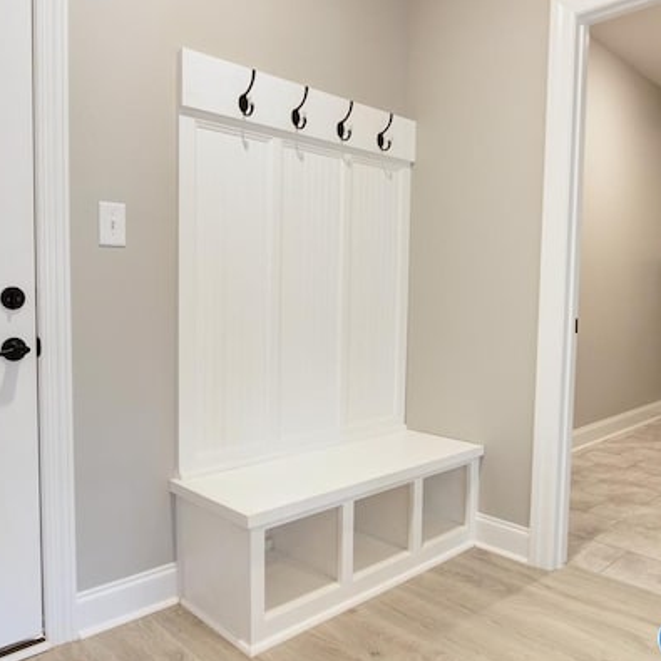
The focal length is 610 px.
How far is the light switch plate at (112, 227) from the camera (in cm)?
181.2
